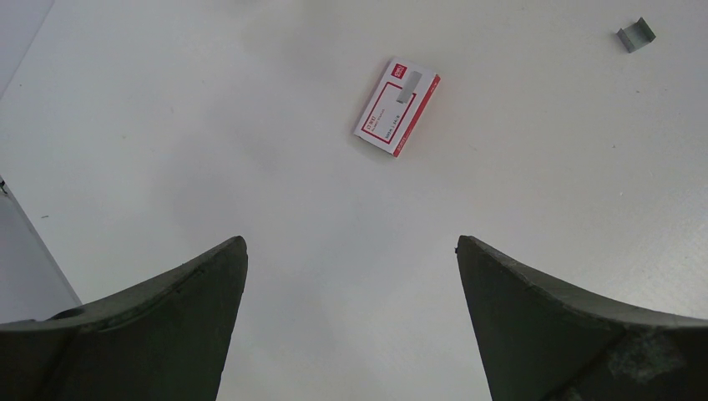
If I drew a straight line from the spot at pixel 265,224 to the spot at pixel 535,159, how long would it be? Report lengths in centimeters. Answer in a sentence. Answer: Measured in 3D, the distance from the spot at pixel 265,224 to the spot at pixel 535,159 is 22.2 centimeters.
Relative to the spot at pixel 265,224, how far back does the spot at pixel 142,113 sit? Report lengths in centimeters. Answer in a sentence. Answer: The distance from the camera to the spot at pixel 142,113 minus the distance to the spot at pixel 265,224 comes out to 6.0 centimeters.
Who is nearer to the camera, the spot at pixel 103,211 or the spot at pixel 35,276? Answer in a sentence. Answer: When the spot at pixel 103,211 and the spot at pixel 35,276 are compared by distance to the camera, the closer is the spot at pixel 103,211.
Compare the spot at pixel 63,196 with the spot at pixel 535,159: which one is closer to the camera? Answer in a sentence. Answer: In the depth comparison of the spot at pixel 63,196 and the spot at pixel 535,159, the closer one is the spot at pixel 535,159.
Does the spot at pixel 685,63 lie beyond 50 centimeters of the camera? Answer: no
